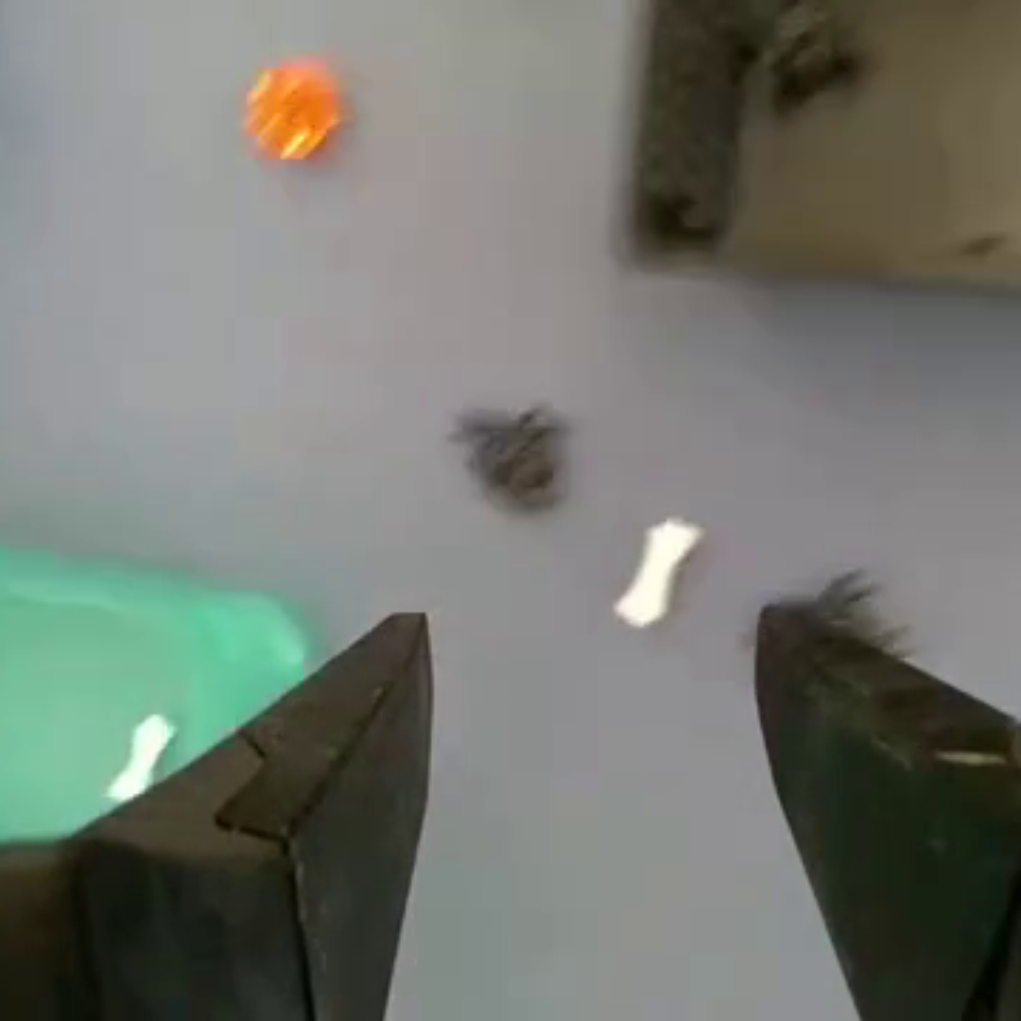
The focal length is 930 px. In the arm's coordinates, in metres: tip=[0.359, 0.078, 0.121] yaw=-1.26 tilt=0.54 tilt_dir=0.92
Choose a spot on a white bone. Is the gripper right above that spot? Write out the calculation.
White bone: pixel (642, 608)
Spot straight below the gripper: (705, 623)
Offset right in the image ≈ -0.015 m
Offset up in the image ≈ 0.004 m
Image right, in the arm's axes = (cos(yaw), sin(yaw)) = (cos(-1.26), sin(-1.26)) = (0.306, -0.952)
Image up, in the arm's axes = (-sin(yaw), cos(yaw)) = (0.952, 0.306)
Move = offset right × image right + offset up × image up = -0.015 × (0.306, -0.952) + 0.004 × (0.952, 0.306) = (-0.001, 0.016) m
Goal = tip + move = (0.359, 0.078) + (-0.001, 0.016) = (0.358, 0.094) m
Length of the move = √((-0.001)² + 0.016²) = 0.016 m
Lined up (within 0.02 m)? 0.016 < 0.02, so yes
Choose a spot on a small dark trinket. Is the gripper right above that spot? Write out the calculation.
Small dark trinket: pixel (511, 438)
Spot straight below the gripper: (705, 623)
Offset right in the image ≈ -0.048 m
Offset up in the image ≈ 0.046 m
Image right, in the arm's axes = (cos(yaw), sin(yaw)) = (cos(-1.26), sin(-1.26)) = (0.306, -0.952)
Image up, in the arm's axes = (-sin(yaw), cos(yaw)) = (0.952, 0.306)
Move = offset right × image right + offset up × image up = -0.048 × (0.306, -0.952) + 0.046 × (0.952, 0.306) = (0.029, 0.060) m
Goal = tip + move = (0.359, 0.078) + (0.029, 0.060) = (0.388, 0.138) m
Length of the move = √(0.029² + 0.060²) = 0.067 m
Lined up (within 0.02 m)? 0.067 ≥ 0.02, so no
